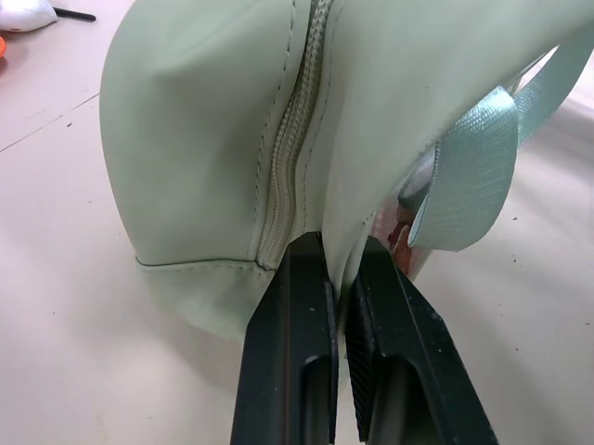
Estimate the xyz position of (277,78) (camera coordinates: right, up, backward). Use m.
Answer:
(-0.005, 0.032, -0.083)

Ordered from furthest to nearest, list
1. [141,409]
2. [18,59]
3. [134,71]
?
[18,59], [141,409], [134,71]

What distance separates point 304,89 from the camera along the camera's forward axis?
0.084 metres

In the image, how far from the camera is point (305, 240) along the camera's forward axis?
0.257ft

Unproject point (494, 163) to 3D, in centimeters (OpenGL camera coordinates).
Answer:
(4.4, 1.3, -8.3)

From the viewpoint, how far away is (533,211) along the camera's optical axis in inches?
9.55

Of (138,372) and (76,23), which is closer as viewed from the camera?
(138,372)

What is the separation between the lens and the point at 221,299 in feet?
0.427

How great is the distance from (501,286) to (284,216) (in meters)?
0.161

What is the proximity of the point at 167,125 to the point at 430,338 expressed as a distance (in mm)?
73

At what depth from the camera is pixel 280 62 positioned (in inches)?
3.17

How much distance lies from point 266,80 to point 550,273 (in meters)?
0.213

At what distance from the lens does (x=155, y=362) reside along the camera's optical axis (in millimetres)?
168

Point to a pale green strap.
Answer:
[464,175]

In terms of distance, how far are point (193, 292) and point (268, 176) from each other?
0.057 m

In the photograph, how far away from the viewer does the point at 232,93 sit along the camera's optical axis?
0.272 feet

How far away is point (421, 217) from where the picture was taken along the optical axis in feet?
0.294

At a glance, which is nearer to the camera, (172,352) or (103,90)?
(103,90)
